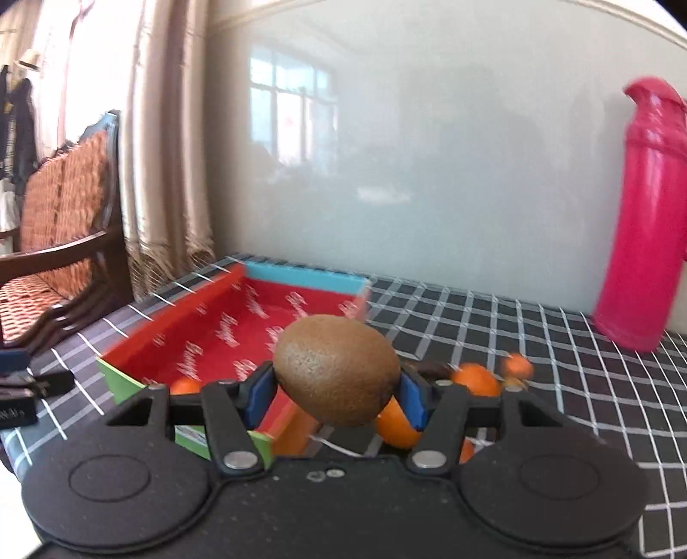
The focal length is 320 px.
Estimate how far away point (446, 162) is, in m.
0.45
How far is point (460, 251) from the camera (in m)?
0.49
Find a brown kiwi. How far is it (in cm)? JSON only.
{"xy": [335, 365], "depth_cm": 10.0}
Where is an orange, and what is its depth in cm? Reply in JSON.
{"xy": [471, 375], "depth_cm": 23.6}
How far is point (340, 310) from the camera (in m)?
0.38
